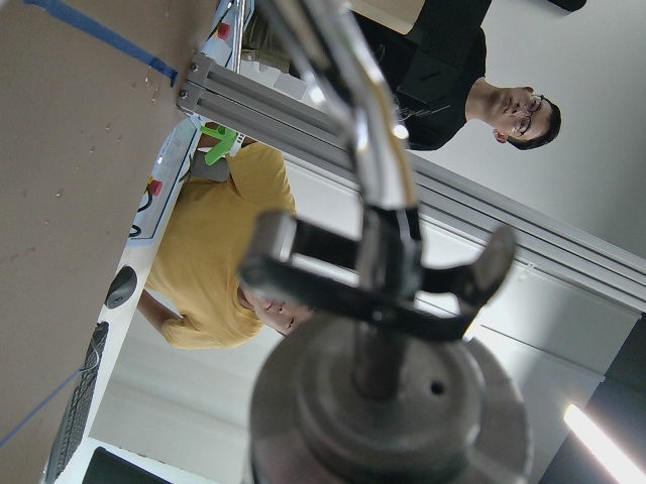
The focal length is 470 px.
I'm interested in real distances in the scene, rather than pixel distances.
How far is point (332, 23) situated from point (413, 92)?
1127 millimetres

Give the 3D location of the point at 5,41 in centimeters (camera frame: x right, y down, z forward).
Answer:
(-16.5, -10.3, 24.1)

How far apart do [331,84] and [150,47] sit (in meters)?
0.362

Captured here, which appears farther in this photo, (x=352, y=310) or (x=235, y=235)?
(x=235, y=235)

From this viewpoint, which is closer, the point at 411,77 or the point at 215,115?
the point at 215,115

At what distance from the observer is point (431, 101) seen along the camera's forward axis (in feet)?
3.882

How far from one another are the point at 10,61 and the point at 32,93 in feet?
0.105

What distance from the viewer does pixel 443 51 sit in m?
1.162

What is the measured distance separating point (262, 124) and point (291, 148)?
4.3cm

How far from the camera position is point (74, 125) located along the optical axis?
0.347 meters

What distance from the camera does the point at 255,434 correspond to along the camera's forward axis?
0.158 m

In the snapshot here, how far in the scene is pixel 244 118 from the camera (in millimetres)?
546

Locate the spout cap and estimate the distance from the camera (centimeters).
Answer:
(390, 402), 15.2 centimeters

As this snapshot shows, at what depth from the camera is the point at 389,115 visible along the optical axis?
129 mm

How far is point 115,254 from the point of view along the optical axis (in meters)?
0.580

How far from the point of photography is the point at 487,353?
17.7 centimetres

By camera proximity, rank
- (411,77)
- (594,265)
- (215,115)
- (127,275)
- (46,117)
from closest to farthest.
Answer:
(46,117), (215,115), (594,265), (127,275), (411,77)

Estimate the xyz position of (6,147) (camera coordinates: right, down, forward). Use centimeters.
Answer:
(-19.0, -5.6, 27.9)
